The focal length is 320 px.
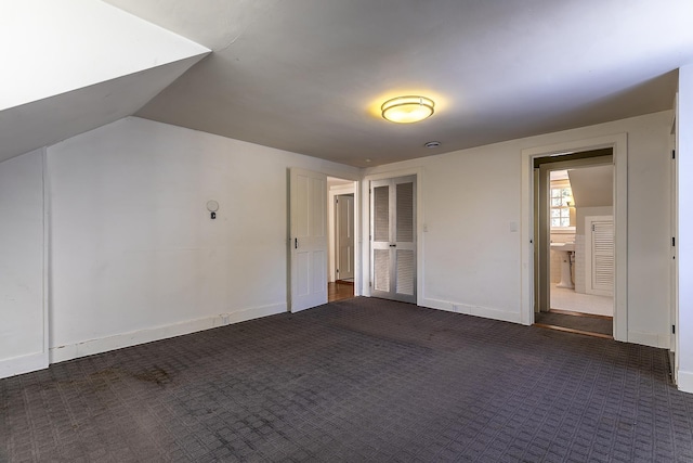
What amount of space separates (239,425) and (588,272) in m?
6.44

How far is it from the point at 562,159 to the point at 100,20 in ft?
17.4

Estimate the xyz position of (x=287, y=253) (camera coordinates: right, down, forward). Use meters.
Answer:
(-0.87, 0.32, 4.77)

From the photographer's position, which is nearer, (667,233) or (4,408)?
(4,408)

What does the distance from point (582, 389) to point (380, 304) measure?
314cm

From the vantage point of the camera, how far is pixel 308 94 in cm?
273

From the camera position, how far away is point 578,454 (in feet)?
5.62

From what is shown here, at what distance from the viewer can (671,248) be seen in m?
3.05

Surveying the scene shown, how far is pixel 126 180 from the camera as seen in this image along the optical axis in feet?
10.8

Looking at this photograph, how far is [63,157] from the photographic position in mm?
2945

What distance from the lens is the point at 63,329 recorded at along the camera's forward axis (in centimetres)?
294

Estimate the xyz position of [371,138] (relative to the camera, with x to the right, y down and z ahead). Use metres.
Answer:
(0.32, -1.16, 4.02)

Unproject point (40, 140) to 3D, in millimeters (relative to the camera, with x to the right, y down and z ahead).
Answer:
(-2345, -697, 2475)

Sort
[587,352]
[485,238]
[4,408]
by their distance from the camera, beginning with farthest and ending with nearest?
[485,238] > [587,352] > [4,408]

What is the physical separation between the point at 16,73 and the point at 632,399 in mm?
4094

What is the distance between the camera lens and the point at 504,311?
428 centimetres

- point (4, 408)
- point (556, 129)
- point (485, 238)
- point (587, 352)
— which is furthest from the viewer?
point (485, 238)

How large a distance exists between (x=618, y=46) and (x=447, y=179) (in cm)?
285

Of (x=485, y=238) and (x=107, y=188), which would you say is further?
(x=485, y=238)

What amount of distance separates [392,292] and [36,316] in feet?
14.6

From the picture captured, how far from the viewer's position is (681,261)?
237 cm

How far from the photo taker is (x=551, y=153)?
3.92 meters
